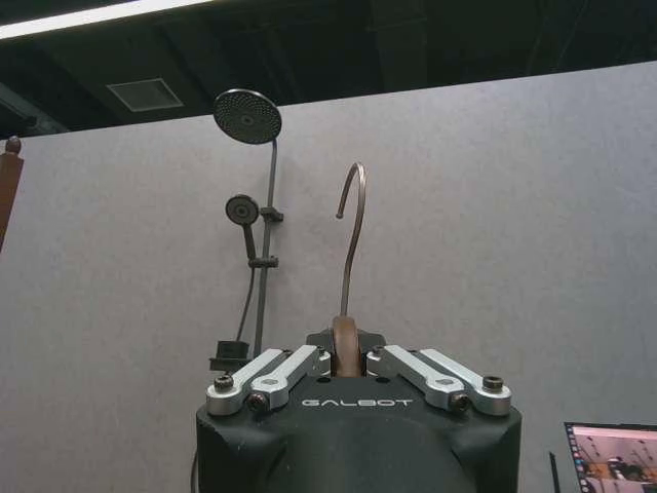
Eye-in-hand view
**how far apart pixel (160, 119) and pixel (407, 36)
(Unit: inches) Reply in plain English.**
Straight-line distance, pixel (160, 119) to pixel (407, 36): 95.8 in.

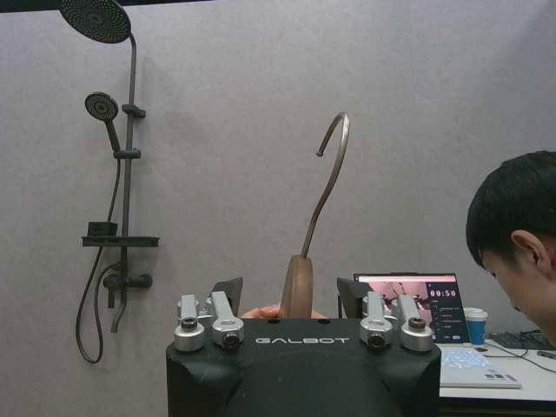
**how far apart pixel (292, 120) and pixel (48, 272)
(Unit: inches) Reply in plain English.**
Straight-line distance, pixel (292, 120) to pixel (48, 272): 48.6 in.

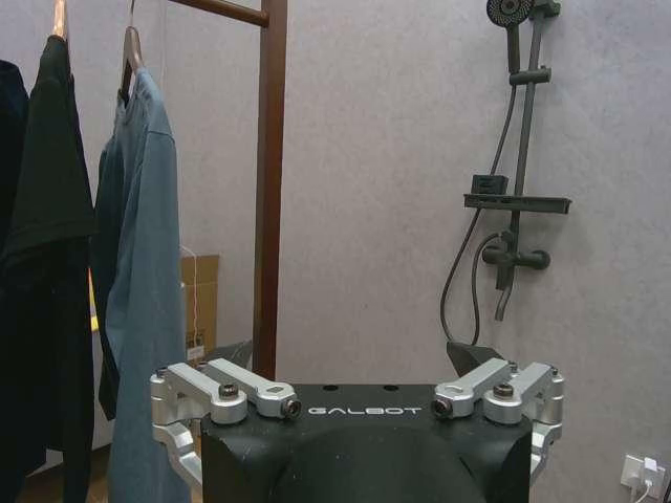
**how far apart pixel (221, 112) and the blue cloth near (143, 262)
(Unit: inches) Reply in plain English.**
Straight-line distance, pixel (221, 112) to the blue cloth near (143, 262): 71.6 in.

